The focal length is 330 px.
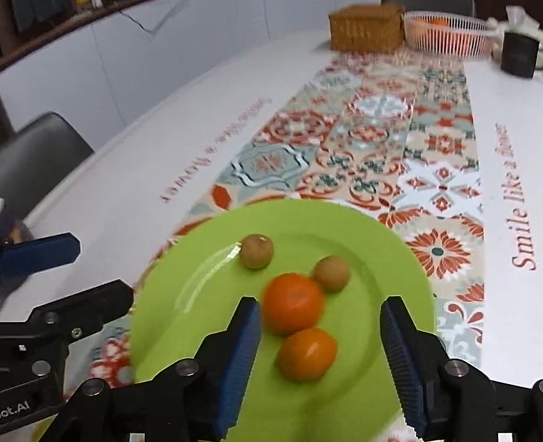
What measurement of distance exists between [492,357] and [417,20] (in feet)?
2.771

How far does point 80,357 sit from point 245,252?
0.176 metres

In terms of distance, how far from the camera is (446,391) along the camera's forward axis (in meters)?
0.067

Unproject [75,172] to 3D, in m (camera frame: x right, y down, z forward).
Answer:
(-0.334, -0.078, 0.480)

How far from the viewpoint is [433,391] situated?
0.219 ft

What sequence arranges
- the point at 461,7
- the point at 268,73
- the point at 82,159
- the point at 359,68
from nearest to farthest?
the point at 82,159, the point at 359,68, the point at 268,73, the point at 461,7

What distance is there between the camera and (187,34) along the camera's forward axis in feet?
3.991

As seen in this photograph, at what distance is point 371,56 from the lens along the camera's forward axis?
0.649 metres

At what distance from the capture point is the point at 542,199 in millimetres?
262

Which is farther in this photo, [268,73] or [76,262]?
[268,73]

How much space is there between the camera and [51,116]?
49.2cm

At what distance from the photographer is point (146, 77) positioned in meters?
1.108

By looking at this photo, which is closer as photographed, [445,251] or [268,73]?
[445,251]

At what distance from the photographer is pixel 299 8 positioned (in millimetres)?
1601

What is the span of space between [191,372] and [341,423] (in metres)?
0.122

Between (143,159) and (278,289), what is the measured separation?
0.343m

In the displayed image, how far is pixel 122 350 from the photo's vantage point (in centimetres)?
23.4

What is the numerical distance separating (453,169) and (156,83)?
116.9cm

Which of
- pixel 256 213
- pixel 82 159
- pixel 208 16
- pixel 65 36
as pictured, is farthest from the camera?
pixel 208 16

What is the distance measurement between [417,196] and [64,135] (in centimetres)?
58.3

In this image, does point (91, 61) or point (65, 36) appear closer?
point (65, 36)

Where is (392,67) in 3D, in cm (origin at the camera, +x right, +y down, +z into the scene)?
(23.5, -31.1, 58.1)

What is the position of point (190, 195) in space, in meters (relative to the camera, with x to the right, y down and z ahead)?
(-0.092, -0.028, 0.367)
